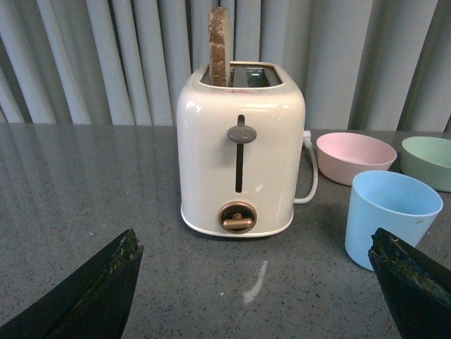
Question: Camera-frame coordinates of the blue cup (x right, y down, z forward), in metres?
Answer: (0.176, 0.030, 0.295)

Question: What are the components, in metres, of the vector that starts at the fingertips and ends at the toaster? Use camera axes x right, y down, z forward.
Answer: (0.003, -0.056, 0.126)

